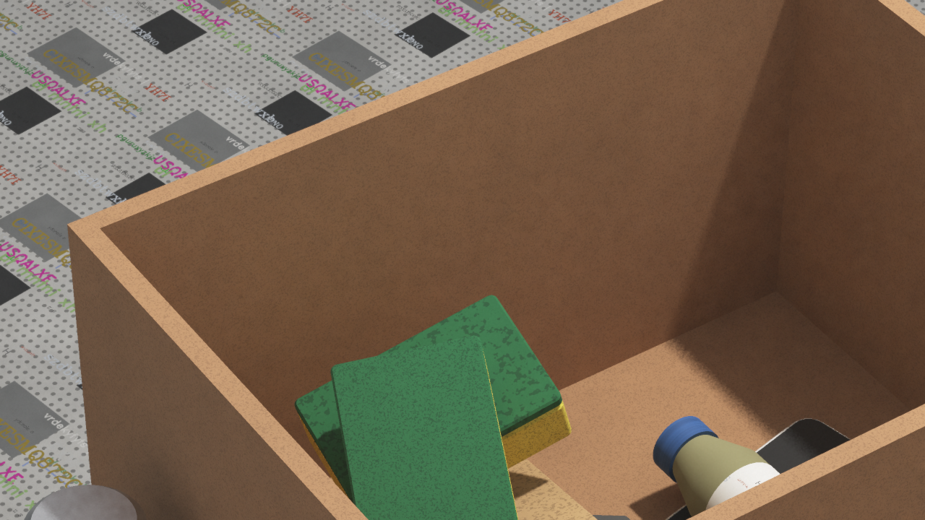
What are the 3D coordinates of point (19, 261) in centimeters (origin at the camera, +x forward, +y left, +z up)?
(282.0, 36.1, -0.1)

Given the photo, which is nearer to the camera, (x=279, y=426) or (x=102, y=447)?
(x=279, y=426)

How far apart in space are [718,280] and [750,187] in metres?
0.06

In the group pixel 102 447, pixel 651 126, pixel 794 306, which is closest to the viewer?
pixel 102 447

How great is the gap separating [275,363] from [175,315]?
0.526ft

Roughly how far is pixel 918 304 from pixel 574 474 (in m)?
0.18

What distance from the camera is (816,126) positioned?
1.69 metres

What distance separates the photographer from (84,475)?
2.63 m

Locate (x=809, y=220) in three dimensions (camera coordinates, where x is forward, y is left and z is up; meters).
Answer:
(1.722, -0.172, 0.020)

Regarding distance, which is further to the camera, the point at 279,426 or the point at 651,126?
the point at 651,126

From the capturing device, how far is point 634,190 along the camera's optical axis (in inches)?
65.51

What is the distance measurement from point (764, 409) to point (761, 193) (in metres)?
0.11

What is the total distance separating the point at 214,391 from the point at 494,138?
244 mm

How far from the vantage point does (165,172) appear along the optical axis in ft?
9.54

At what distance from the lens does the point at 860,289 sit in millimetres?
1705

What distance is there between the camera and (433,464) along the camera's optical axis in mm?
1446

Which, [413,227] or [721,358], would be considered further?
[721,358]

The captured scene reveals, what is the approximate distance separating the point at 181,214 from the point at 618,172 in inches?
9.84

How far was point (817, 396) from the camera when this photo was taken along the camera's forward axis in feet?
5.62

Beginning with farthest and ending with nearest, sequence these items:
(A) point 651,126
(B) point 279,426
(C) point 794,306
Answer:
(C) point 794,306
(A) point 651,126
(B) point 279,426

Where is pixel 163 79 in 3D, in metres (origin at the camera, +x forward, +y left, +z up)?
(3.007, 0.259, 0.157)

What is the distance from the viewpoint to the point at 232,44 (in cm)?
304.5

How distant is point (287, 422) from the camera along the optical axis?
1.61 metres
